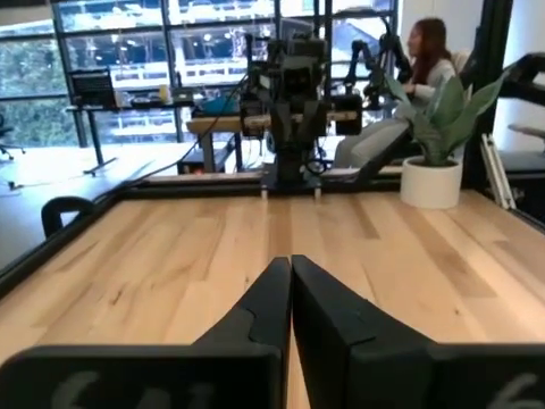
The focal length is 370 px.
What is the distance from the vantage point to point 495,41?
2.308 feet

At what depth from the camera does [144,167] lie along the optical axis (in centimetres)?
404.5

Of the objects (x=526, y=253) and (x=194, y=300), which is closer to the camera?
(x=194, y=300)

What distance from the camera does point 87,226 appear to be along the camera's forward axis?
0.637m

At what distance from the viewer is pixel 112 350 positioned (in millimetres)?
34

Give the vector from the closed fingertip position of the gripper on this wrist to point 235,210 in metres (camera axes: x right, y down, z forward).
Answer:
(-0.074, -0.008, 0.580)

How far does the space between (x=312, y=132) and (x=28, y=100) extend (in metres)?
4.770

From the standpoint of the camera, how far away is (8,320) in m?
0.389

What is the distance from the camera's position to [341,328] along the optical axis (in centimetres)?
6.3

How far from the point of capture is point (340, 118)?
22.73 inches

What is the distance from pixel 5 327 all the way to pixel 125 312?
0.418 feet

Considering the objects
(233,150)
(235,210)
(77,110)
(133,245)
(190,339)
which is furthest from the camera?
(77,110)

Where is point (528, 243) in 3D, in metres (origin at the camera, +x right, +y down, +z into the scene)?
(0.356, 0.055, 0.527)

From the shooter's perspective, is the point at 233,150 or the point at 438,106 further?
the point at 233,150

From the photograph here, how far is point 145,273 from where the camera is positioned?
477 millimetres

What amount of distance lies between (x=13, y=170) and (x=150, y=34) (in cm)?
229.6

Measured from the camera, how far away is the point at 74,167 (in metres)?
4.252

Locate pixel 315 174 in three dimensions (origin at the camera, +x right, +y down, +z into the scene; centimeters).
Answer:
(8.7, -6.2, 76.9)

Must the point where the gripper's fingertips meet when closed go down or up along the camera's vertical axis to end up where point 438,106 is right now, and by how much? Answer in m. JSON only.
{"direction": "up", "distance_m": 0.189}

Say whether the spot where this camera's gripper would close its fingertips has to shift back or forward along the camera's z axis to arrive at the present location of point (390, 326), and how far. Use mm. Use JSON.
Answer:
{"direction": "back", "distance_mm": 45}

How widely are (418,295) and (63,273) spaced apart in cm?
45.3

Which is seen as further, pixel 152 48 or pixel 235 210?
pixel 152 48

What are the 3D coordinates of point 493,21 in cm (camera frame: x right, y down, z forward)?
(40.5, -33.7, 69.5)

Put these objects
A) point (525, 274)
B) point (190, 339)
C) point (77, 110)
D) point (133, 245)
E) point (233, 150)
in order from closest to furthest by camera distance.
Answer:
point (190, 339) < point (525, 274) < point (133, 245) < point (233, 150) < point (77, 110)

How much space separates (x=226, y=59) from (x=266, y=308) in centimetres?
420.0

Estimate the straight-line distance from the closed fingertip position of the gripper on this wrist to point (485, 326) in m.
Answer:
0.339

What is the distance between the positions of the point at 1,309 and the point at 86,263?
0.121 meters
